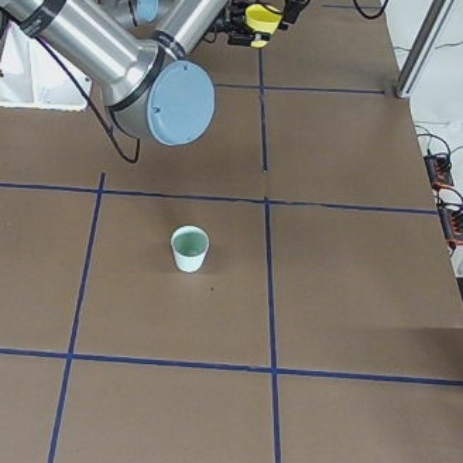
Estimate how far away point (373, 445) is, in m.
0.930
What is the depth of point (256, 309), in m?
1.081
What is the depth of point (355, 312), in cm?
107.5
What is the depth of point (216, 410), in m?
0.963
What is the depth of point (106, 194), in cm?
125.1
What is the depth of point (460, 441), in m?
0.933
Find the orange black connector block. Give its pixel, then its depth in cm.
(452, 208), 129.5 cm
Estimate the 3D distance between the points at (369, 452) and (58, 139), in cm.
98.2
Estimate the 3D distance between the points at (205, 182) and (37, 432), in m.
0.657
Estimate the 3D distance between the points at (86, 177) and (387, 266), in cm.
72.0
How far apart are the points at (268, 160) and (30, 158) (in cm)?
59.9
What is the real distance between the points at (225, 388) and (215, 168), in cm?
53.9
